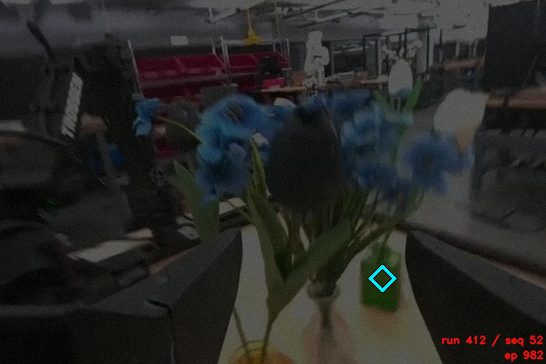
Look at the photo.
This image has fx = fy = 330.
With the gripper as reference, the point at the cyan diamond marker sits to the right.
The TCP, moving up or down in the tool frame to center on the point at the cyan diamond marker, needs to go 22.5 cm down.
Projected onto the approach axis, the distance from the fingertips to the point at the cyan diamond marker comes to 27.9 cm.
